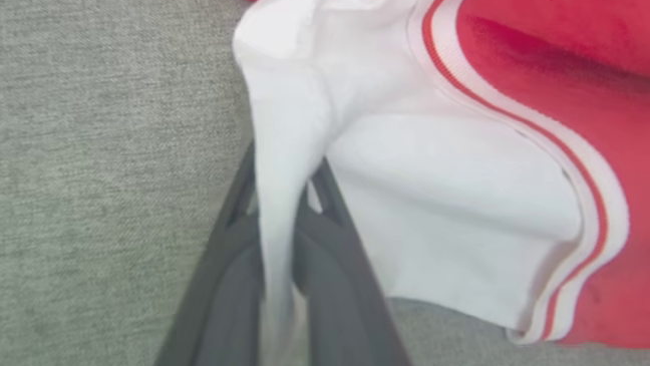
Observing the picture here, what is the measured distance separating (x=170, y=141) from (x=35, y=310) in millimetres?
58

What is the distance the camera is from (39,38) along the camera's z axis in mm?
143

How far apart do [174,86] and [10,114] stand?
0.05 m

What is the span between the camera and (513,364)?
166mm

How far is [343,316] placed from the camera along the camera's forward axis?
0.225ft

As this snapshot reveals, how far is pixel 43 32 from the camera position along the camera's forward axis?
14.4 centimetres

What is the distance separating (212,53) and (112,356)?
0.302 feet

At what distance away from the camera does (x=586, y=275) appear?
0.16 meters

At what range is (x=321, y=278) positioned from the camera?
0.07m

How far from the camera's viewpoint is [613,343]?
175mm

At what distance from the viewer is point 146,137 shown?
146mm

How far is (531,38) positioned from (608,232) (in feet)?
0.22

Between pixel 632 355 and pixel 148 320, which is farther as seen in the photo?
pixel 632 355

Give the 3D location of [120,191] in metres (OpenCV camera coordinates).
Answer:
(-0.059, 0.002, 0.143)

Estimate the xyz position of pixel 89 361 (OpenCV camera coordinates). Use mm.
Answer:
(-64, 48, 137)

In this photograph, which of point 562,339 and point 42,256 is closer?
point 42,256

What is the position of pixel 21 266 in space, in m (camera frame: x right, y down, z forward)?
(-0.083, 0.023, 0.135)

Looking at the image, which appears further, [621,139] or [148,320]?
[621,139]

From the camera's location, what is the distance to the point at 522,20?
0.506 ft
